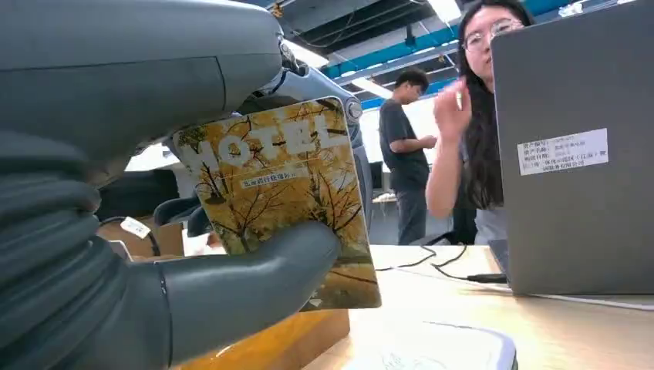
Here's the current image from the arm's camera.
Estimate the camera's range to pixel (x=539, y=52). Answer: Approximately 26.4 cm
